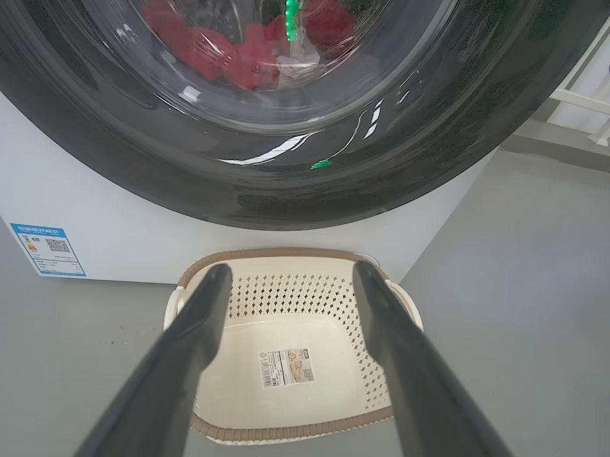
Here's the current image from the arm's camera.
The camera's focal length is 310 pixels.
Operator: How far does the clothes at (x=227, y=53) lie from the point of view of this shot?
1. 0.16 m
2. 0.23 m
3. 0.11 m
4. 0.33 m
Robot: 4
Operator: How far away from the viewer does point (x=549, y=416) sit?
1. 0.47 m
2. 0.23 m
Robot: 1
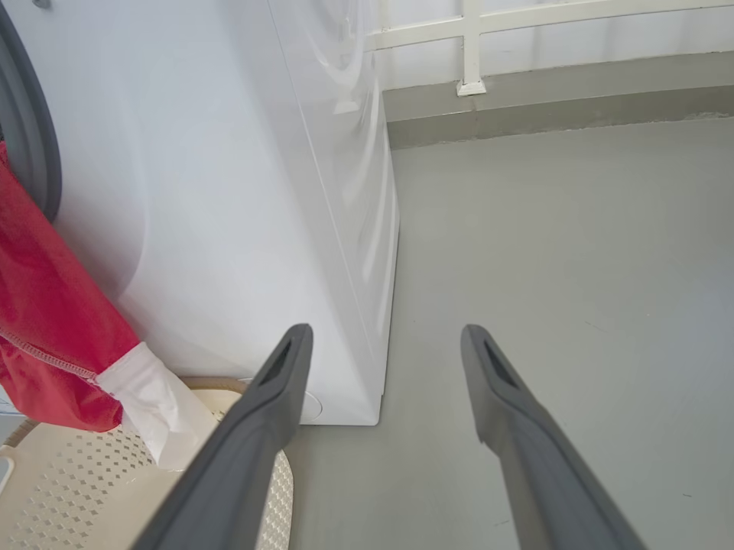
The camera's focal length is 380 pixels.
Operator: How far does the washing machine at (x=229, y=191) lie from the point of view of this shot?
1. 0.80 m
2. 0.33 m
3. 0.51 m
4. 0.21 m
Robot: 4
Operator: How far away from the viewer does point (x=134, y=270) sit?
1. 0.44 m
2. 0.27 m
Robot: 2
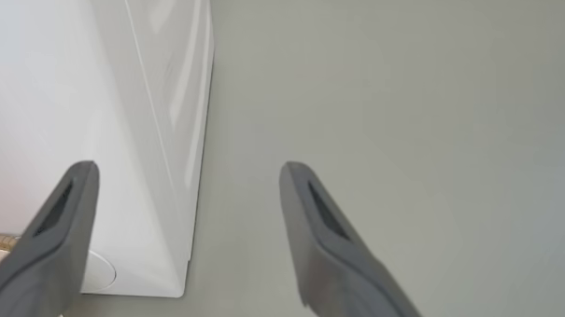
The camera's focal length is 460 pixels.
Operator: How far does point (x=491, y=124) lie from the point of view of this shot?
1. 0.57 m
2. 0.37 m
Robot: 1
Operator: How far away from the viewer does point (x=0, y=20) sit?
1. 0.36 m
2. 0.19 m
Robot: 2
